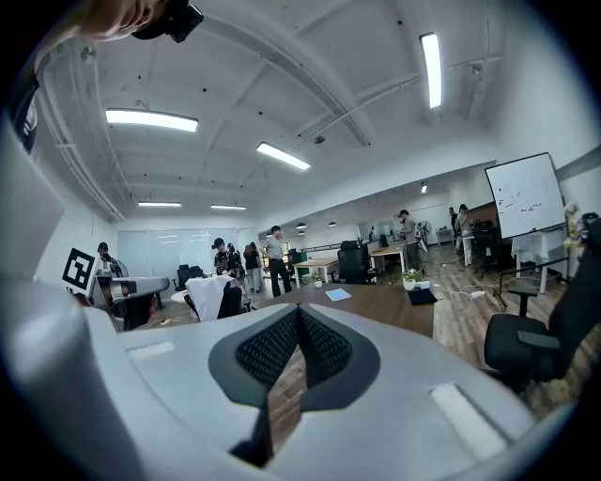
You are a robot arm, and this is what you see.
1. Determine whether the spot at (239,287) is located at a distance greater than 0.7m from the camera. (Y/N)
Y
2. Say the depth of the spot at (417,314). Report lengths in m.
The spot at (417,314) sits about 0.54m away.
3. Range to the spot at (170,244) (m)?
It's 3.84m away.
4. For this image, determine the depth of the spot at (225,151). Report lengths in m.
Approximately 2.97m.
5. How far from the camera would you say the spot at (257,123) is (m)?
Depth: 2.34m.
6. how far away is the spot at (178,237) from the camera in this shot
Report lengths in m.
It's about 4.09m away.
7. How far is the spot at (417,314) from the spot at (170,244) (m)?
My estimate is 6.04m.
